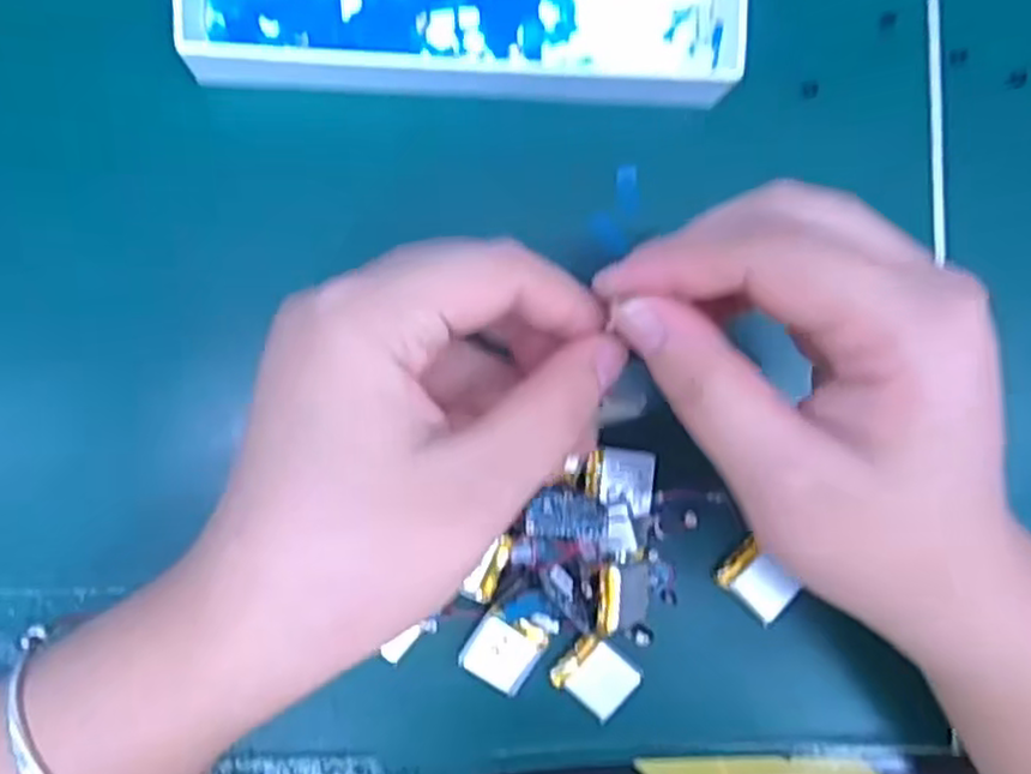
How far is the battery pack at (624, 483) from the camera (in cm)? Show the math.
Endpoints: (584, 482), (654, 482)
Physical size ~ 2.3 cm
Apparent size = 654 - 584 = 70 px
Focal length ~ 830 px
Distance from the camera = focal length * physical size / apparent size = 830 * 2.3 / 70 = 27.3 cm
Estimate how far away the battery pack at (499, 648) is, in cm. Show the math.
Endpoints: (538, 617), (492, 688)
Physical size ~ 2.7 cm
Apparent size = sqrt((538 - 492)**2 + (688 - 617)**2) = 85 px
Distance from the camera = focal length * physical size / apparent size = 830 * 2.7 / 85 = 26.4 cm
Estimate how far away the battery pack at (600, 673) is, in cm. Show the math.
Endpoints: (566, 651), (625, 703)
Physical size ~ 2.5 cm
Apparent size = sqrt((625 - 566)**2 + (703 - 651)**2) = 79 px
Distance from the camera = focal length * physical size / apparent size = 830 * 2.5 / 79 = 26.3 cm
